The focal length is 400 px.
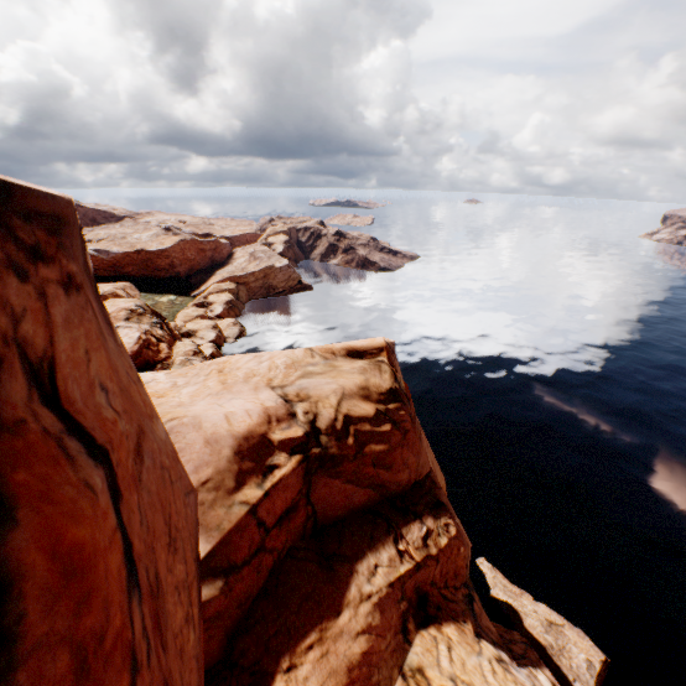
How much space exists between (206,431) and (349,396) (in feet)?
21.3

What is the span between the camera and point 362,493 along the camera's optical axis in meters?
15.9

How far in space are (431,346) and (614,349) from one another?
104 ft

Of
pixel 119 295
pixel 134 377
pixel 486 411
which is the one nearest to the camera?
pixel 134 377

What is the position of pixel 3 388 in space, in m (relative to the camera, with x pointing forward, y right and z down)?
(2.63, -2.25, 0.30)

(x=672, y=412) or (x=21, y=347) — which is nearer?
(x=21, y=347)

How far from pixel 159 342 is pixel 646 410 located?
6527 cm

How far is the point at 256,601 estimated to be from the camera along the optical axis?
11486mm

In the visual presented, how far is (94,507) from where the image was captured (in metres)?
2.60

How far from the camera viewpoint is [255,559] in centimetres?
1174

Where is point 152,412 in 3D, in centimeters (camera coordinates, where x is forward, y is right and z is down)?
(659, -317, 118)

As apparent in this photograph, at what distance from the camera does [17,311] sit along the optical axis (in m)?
2.99

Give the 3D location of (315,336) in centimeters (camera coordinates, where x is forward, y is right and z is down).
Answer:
(7134, -501, -108)

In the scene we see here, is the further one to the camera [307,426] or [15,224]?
[307,426]

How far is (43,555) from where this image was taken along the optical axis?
202 centimetres

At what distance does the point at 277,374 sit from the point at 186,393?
395 cm

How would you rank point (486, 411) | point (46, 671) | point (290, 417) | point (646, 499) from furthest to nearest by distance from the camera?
point (486, 411)
point (646, 499)
point (290, 417)
point (46, 671)

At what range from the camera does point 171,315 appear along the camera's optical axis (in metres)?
73.2

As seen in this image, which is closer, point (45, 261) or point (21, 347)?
point (21, 347)

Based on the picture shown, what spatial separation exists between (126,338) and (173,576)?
51387 mm

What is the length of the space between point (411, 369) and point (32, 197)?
2304 inches

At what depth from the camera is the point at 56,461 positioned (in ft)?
8.55

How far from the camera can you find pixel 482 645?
543 inches
